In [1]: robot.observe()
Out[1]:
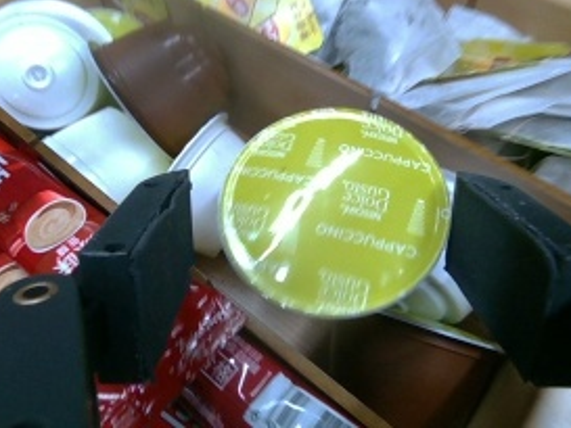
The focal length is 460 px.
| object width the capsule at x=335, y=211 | 5 centimeters. |
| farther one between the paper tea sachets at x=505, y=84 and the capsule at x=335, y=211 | The paper tea sachets. |
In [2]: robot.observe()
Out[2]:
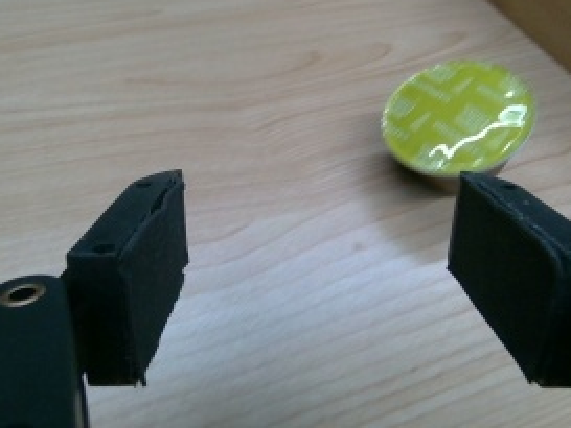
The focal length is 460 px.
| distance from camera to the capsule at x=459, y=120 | 17 centimeters. |
